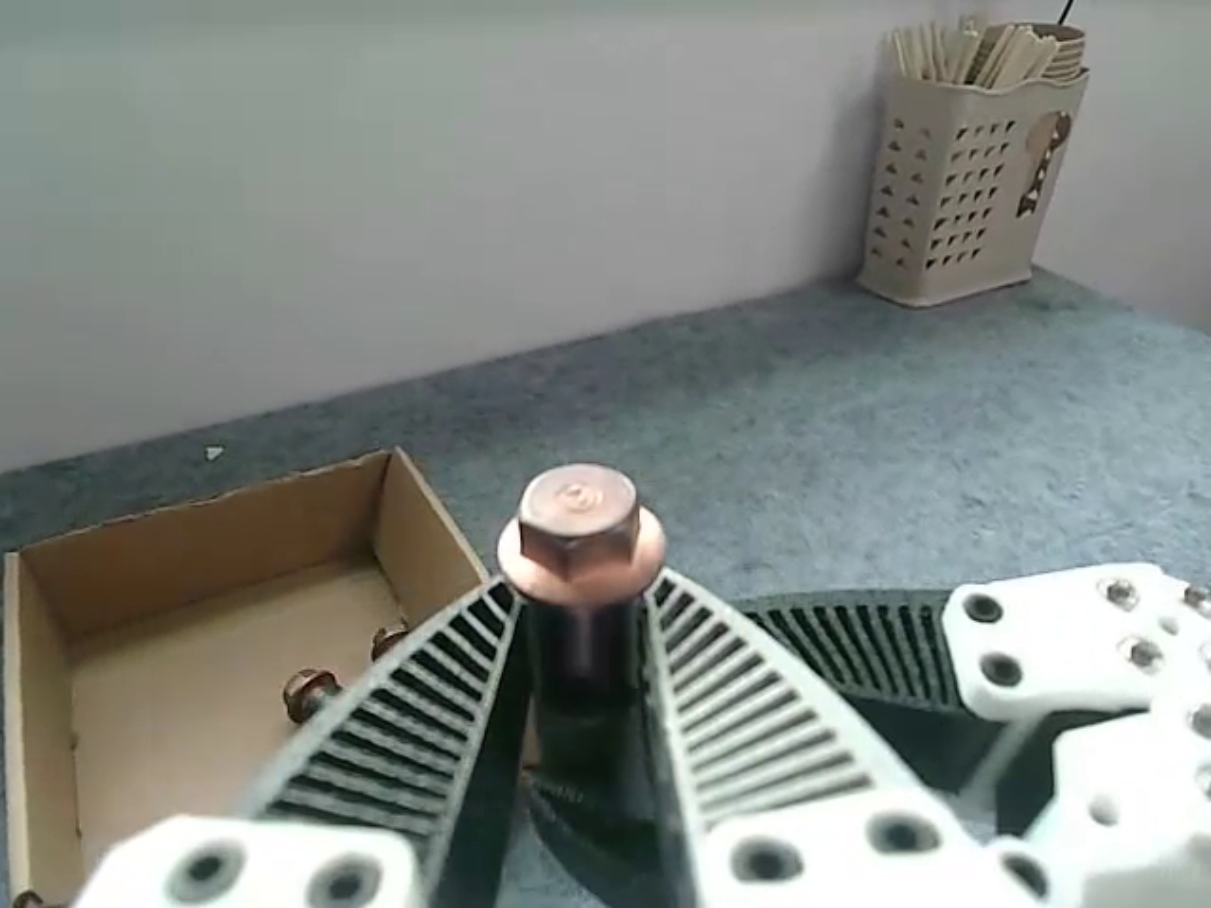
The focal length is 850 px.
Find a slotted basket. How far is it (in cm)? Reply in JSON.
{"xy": [964, 180], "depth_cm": 59.7}
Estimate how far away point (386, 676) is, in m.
0.102
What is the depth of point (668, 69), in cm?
52.3
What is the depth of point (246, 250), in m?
0.452
